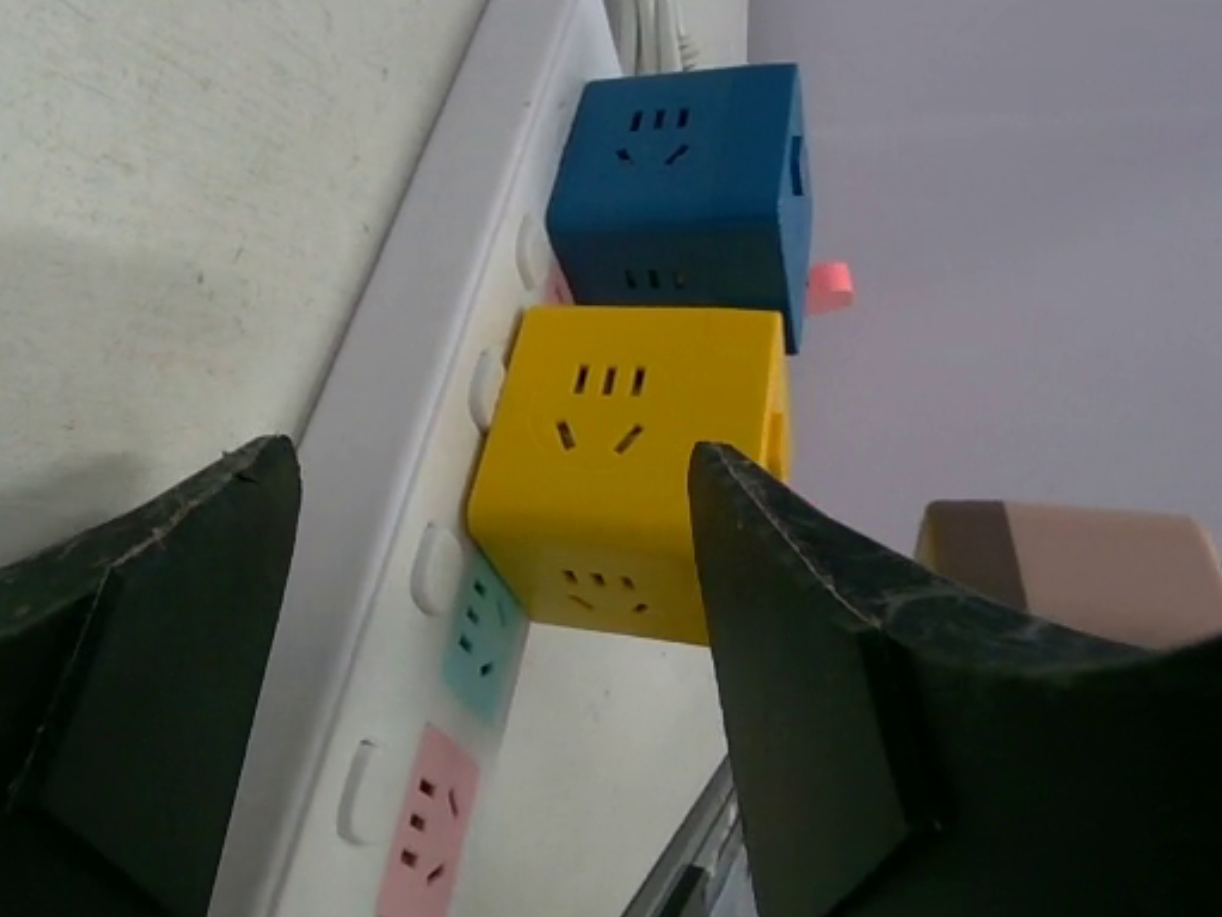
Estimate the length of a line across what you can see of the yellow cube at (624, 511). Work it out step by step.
Physical size ≈ 7.5 cm
Edge pixels: (608, 629), (652, 309)
Size in the image = sqrt((652 - 608)^2 + (629 - 309)^2) = 323 px
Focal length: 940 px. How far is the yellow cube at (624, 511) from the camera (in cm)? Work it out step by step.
Depth = focal length * physical size / size in the image = 940 * 7.5 / 323 = 21.8 cm
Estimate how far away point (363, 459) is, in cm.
18.5
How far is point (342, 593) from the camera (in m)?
0.167
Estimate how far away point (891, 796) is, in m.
0.068
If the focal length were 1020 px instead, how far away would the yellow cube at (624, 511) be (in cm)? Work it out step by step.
Depth = focal length * physical size / size in the image = 1020 * 7.5 / 323 = 23.7 cm
